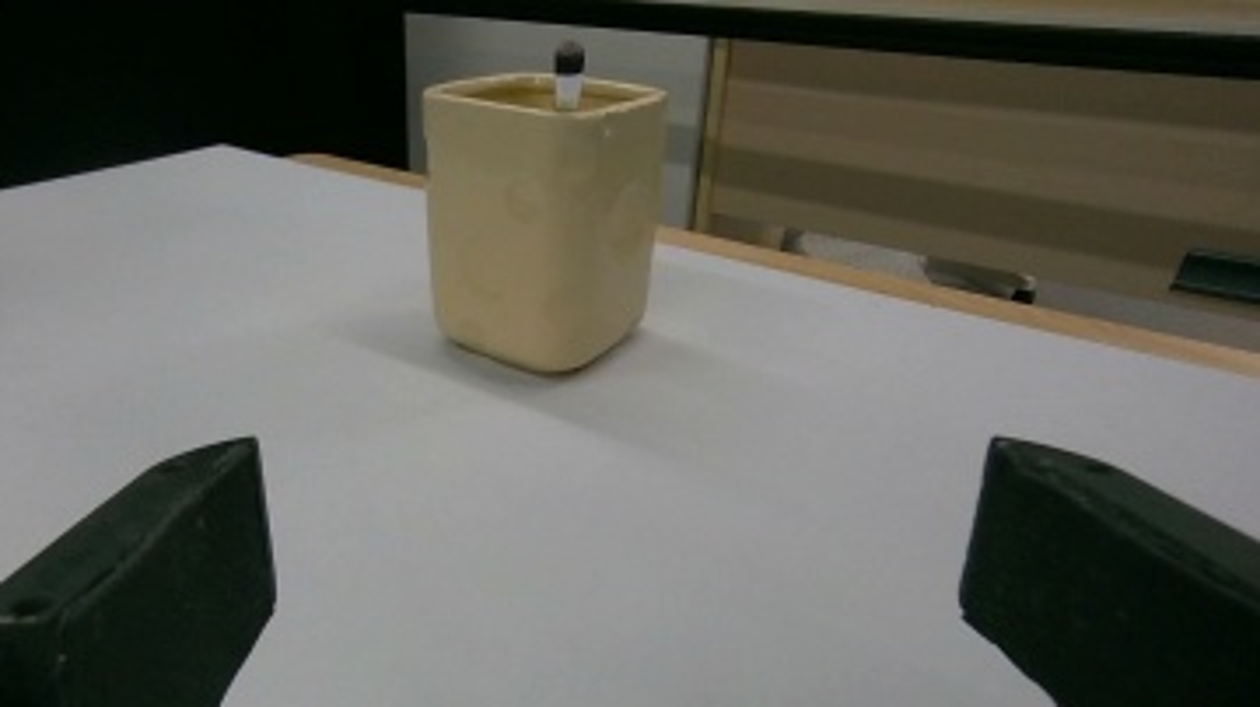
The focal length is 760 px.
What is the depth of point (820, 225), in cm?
146.7
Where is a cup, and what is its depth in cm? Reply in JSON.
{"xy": [547, 215], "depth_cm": 28.5}
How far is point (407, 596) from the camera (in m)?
0.216
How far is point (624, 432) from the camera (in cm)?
29.3
